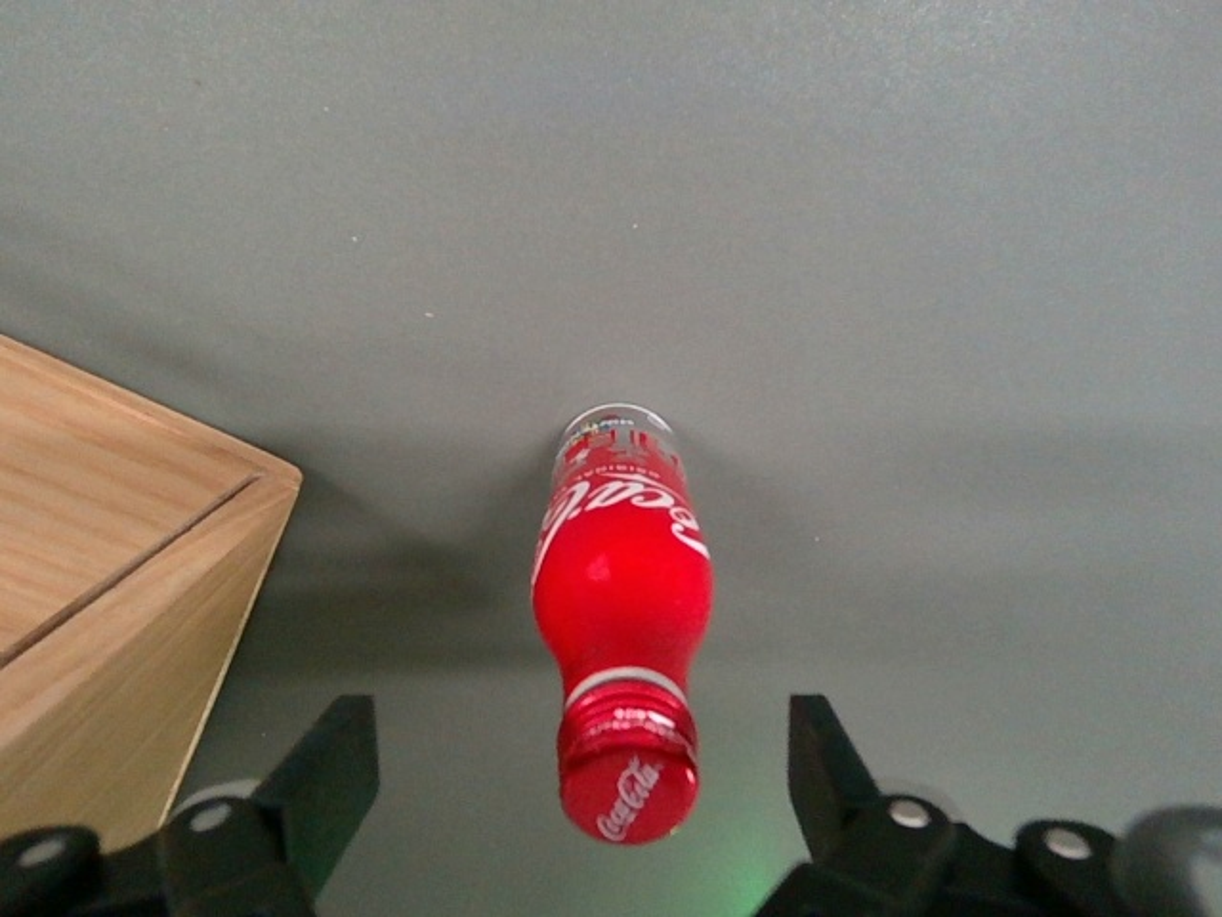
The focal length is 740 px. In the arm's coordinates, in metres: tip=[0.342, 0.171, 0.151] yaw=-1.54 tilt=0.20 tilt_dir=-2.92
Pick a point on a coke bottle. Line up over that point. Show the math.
Coke bottle: pixel (621, 623)
Spot straight below the gripper: (574, 712)
Error right in the image ≈ 0.011 m
Error up in the image ≈ 0.008 m
Image right, in the arm's axes = (cos(yaw), sin(yaw)) = (cos(-1.54), sin(-1.54)) = (0.031, -1.000)
Image up, in the arm's axes = (-sin(yaw), cos(yaw)) = (1.000, 0.031)
Move = error right * image right + error up * image up = 0.011 * (0.031, -1.000) + 0.008 * (1.000, 0.031) = (0.008, -0.011) m
Goal = tip + move = (0.342, 0.171) + (0.008, -0.011) = (0.350, 0.160) m
Distance to move = sqrt(0.008^2 + (-0.011)^2) = 0.014 m
Lined up to begin with (within 0.02 m)? 0.014 < 0.02, so yes
